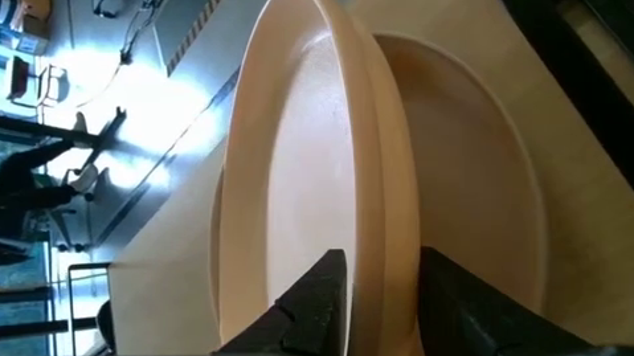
The surface at (41, 204) is less than 2 metres from camera, true? Format: JSON
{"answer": false}
Please compare the surface at (354, 307) and the surface at (593, 31) and say which is nearer to the camera. Format: JSON
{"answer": "surface at (354, 307)"}
Estimate the distance from the camera to the surface at (205, 11). (in metres) Format: JSON
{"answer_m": 2.554}
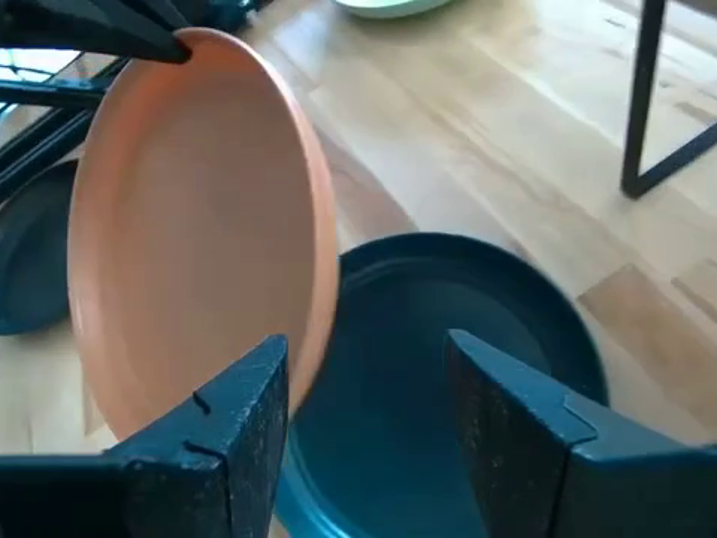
The surface at (327, 495) is less than 0.57 metres from camera, true? Format: JSON
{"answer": true}
Please compare the surface at (537, 67) and the surface at (462, 251) and say which is nearer to the camera. Format: JSON
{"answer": "surface at (462, 251)"}
Estimate the distance from the camera to the surface at (293, 195). (in metres) Format: JSON
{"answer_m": 0.179}
